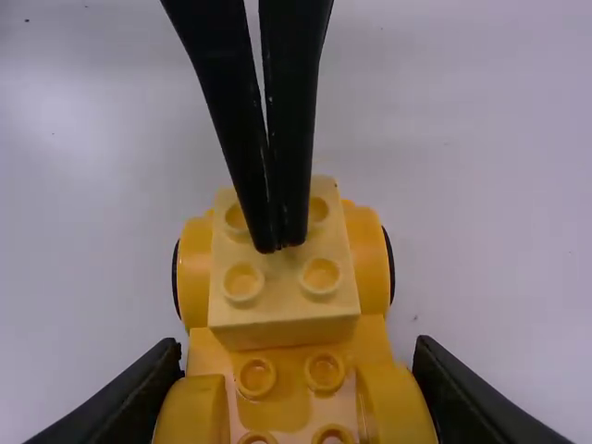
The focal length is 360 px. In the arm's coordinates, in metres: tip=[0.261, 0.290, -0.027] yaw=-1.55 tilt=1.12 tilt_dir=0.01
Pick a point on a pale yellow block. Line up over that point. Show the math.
Pale yellow block: pixel (278, 304)
Going straight down, the gripper lands at: (299, 359)
Offset right in the picture ≈ -0.004 m
Offset up in the picture ≈ 0.002 m
Picture right, in the arm's axes = (cos(yaw), sin(yaw)) = (cos(-1.55), sin(-1.55)) = (0.021, -1.000)
Picture up, in the arm's axes = (-sin(yaw), cos(yaw)) = (1.000, 0.021)
Move = offset right * picture right + offset up * picture up = -0.004 * (0.021, -1.000) + 0.002 * (1.000, 0.021) = (0.002, 0.004) m
Target = tip + move = (0.261, 0.290) + (0.002, 0.004) = (0.263, 0.294) m
Distance to move = sqrt(0.002^2 + 0.004^2) = 0.004 m
Lined up to begin with (within 0.02 m)? 0.004 < 0.02, so yes
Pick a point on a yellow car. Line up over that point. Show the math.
Yellow car: pixel (376, 347)
Going straight down, the gripper lands at: (299, 359)
Offset right in the picture ≈ 0.019 m
Offset up in the picture ≈ 0.000 m
Picture right, in the arm's axes = (cos(yaw), sin(yaw)) = (cos(-1.55), sin(-1.55)) = (0.021, -1.000)
Picture up, in the arm's axes = (-sin(yaw), cos(yaw)) = (1.000, 0.021)
Move = offset right * picture right + offset up * picture up = 0.019 * (0.021, -1.000) + 0.000 * (1.000, 0.021) = (0.000, -0.019) m
Target = tip + move = (0.261, 0.290) + (0.000, -0.019) = (0.261, 0.271) m
Distance to move = sqrt(0.000^2 + (-0.019)^2) = 0.019 m
Lined up to begin with (within 0.02 m)? 0.019 < 0.02, so yes
